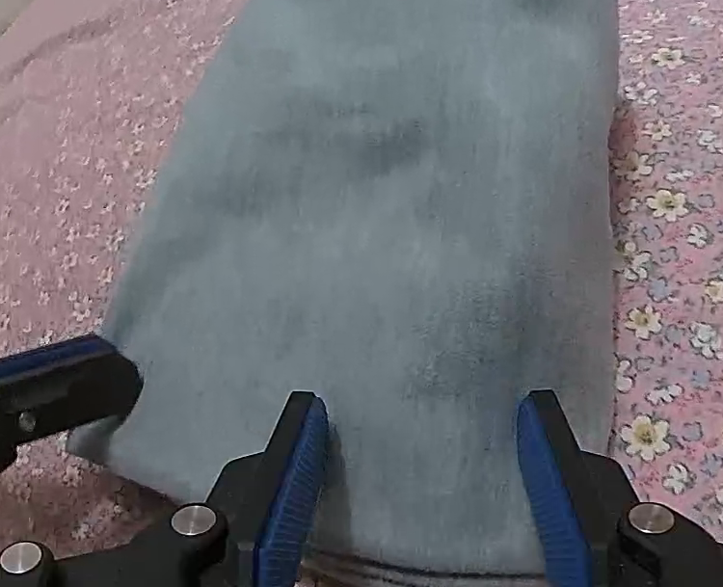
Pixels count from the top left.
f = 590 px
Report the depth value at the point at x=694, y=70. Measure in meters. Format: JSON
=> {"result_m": 0.174}
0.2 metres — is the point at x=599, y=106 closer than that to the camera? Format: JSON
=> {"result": true}
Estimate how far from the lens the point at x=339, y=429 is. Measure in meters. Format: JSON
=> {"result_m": 0.122}
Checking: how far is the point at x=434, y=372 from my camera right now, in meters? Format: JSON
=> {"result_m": 0.116}
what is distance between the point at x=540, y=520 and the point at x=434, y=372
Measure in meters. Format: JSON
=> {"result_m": 0.036}
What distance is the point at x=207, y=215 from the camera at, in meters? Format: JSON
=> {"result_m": 0.161}
